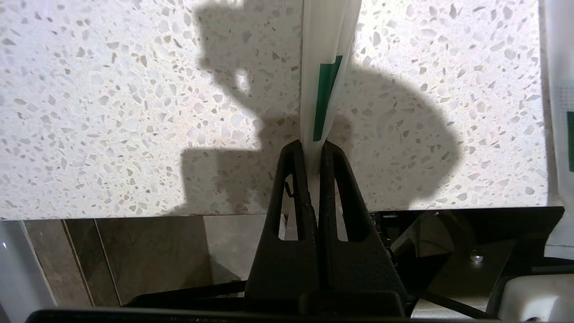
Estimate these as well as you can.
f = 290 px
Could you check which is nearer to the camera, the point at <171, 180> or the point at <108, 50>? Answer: The point at <108, 50>
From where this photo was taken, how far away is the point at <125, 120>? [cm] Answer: 13.5 cm
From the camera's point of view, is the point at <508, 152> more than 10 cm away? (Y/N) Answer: Y
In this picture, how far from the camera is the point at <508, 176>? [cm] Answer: 14.2 cm
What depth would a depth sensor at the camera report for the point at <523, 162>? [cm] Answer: 14.0 cm
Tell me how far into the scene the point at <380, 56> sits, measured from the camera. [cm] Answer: 12.3 cm
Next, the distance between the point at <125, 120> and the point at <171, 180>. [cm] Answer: 3.5 cm
